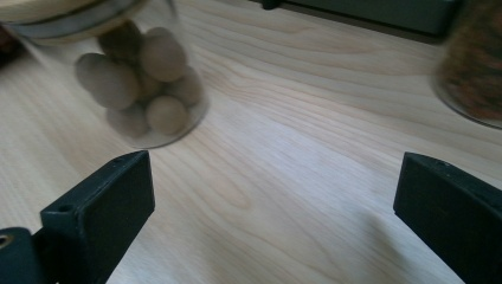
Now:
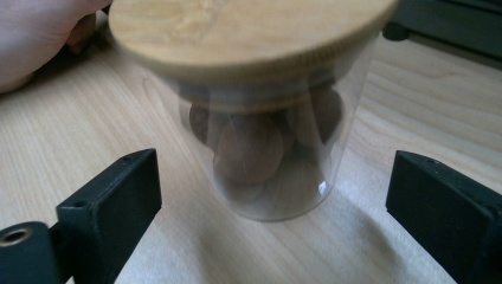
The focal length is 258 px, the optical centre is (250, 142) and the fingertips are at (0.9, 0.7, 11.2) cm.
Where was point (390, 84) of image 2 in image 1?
[258, 42]
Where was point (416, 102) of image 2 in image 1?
[274, 52]
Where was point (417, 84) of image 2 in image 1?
[278, 39]
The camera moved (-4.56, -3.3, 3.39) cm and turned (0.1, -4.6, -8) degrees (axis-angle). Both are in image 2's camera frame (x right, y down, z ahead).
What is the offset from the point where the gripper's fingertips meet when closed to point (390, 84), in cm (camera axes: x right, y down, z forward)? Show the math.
Same point in image 1: (258, 42)
Lens distortion: small
Corrected for the turn = (258, 42) rotated by (-0.1, 4.6, 8) degrees = (293, 45)
Shift in x = 293 - 390 = -97 px
Pixels from centre = 293 - 250 = 43 px
Depth = (focal length * move right - pixels from centre * move ahead) / shift = (258 * (-4.56) - 43 * 3.39) / (-97) = (-1176.48 - 145.77) / (-97) = -1322.25 / (-97) = 13.6 cm
Right of the camera = (x - centre x) * depth / focal length = (390 - 250) * 13.6 / 258 = 7.4 cm
Down from the camera = (y - centre y) * depth / focal length = (84 - 142) * 13.6 / 258 = -3.1 cm
From the fingertips = (right, down, depth) - fingertips = (7.4, -3.1, 13.6) - (0.9, 0.7, 11.2) = (6.5, -3.8, 2.4) cm
Between the fingers? no
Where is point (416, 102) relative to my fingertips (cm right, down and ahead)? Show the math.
Same point in image 1: (274, 52)
Lens distortion: small
Corrected for the turn = (274, 52) rotated by (-0.1, 4.6, 8) degrees = (307, 57)
Shift in x = 307 - 416 = -109 px
Pixels from centre = 307 - 250 = 57 px
Depth = (focal length * move right - pixels from centre * move ahead) / shift = (258 * (-4.56) - 57 * 3.39) / (-109) = (-1176.48 - 193.23) / (-109) = -1369.71 / (-109) = 12.6 cm
Right of the camera = (x - centre x) * depth / focal length = (416 - 250) * 12.6 / 258 = 8.1 cm
Down from the camera = (y - centre y) * depth / focal length = (102 - 142) * 12.6 / 258 = -2.0 cm
From the fingertips = (right, down, depth) - fingertips = (8.1, -2.0, 12.6) - (0.9, 0.7, 11.2) = (7.2, -2.7, 1.4) cm
Between the fingers? no
